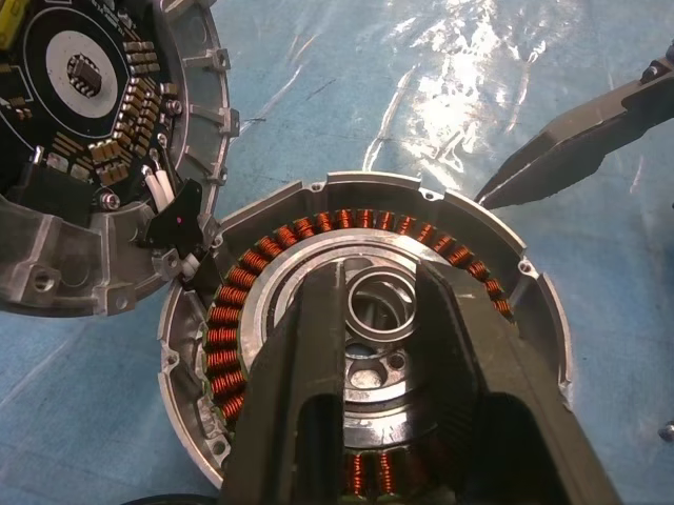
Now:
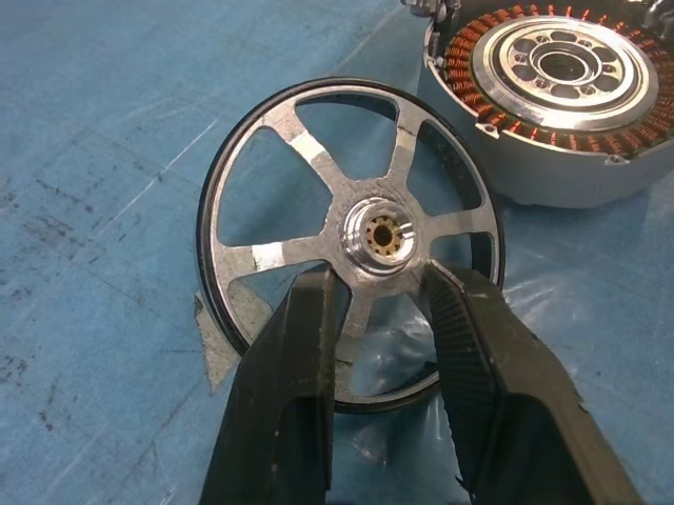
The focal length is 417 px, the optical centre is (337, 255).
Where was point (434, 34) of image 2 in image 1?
[185, 295]
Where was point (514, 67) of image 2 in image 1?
hidden
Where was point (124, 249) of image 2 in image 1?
out of view
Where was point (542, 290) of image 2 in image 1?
out of view
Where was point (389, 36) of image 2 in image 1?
hidden
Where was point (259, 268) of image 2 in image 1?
out of view
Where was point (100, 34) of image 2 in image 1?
out of view
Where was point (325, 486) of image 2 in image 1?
on the gripper
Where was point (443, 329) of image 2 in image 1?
on the gripper
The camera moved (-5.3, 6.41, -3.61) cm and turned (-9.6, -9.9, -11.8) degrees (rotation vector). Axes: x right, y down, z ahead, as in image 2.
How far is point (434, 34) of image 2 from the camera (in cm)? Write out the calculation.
In image 1: (185, 295)
Lens distortion: small
Corrected for the turn = (185, 295) rotated by (9.6, 9.9, 11.8) degrees = (264, 202)
Disparity in x = 264 - 434 = -170 px
Pixels from centre = 264 - 337 = -73 px
Depth = (focal length * move right - pixels from centre * move ahead) / disparity = (417 * (-5.3) - (-73) * (-3.61)) / (-170) = (-2210.1 - 263.53) / (-170) = -2473.63 / (-170) = 14.6 cm
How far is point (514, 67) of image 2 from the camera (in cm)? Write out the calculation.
In image 1: hidden, so can't triangulate
Depth: about 13.7 cm
